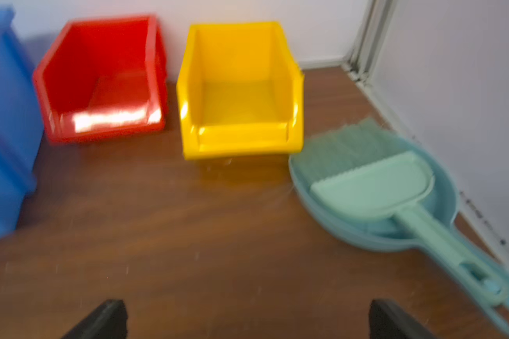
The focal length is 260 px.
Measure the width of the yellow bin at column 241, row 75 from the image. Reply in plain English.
The yellow bin at column 241, row 75 is roughly 12.7 centimeters across.
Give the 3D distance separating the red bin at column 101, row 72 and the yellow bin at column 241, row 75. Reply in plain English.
Measured in 3D, the distance from the red bin at column 101, row 72 to the yellow bin at column 241, row 75 is 22.2 centimeters.
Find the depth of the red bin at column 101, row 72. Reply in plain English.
The depth at the red bin at column 101, row 72 is 41.3 centimeters.
